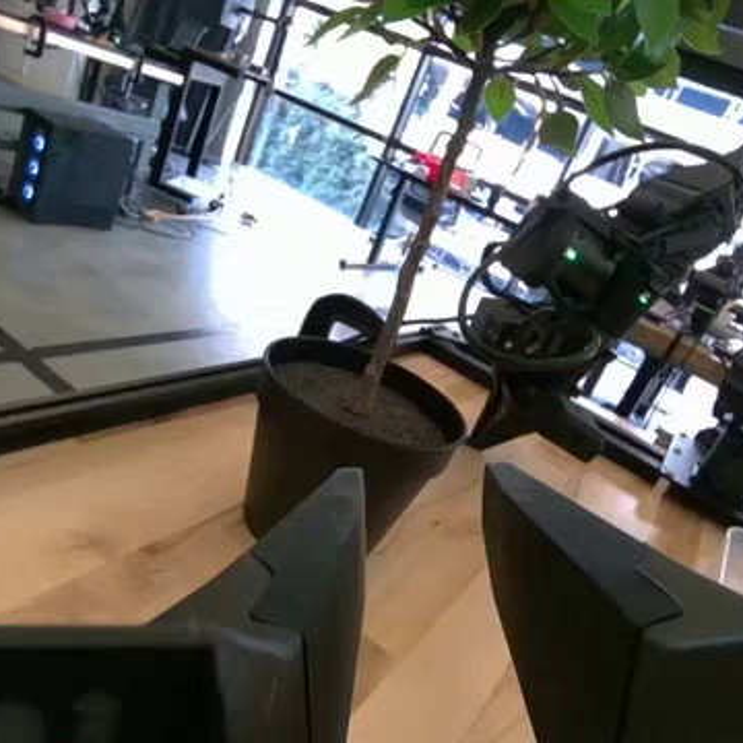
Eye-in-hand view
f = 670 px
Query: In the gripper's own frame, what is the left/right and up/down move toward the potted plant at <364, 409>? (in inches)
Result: 0.3 inches left, 3.6 inches down
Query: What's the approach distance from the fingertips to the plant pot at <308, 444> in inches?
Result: 8.2 inches
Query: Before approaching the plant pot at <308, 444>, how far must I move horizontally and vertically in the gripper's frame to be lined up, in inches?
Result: 1.4 inches left, 3.5 inches down
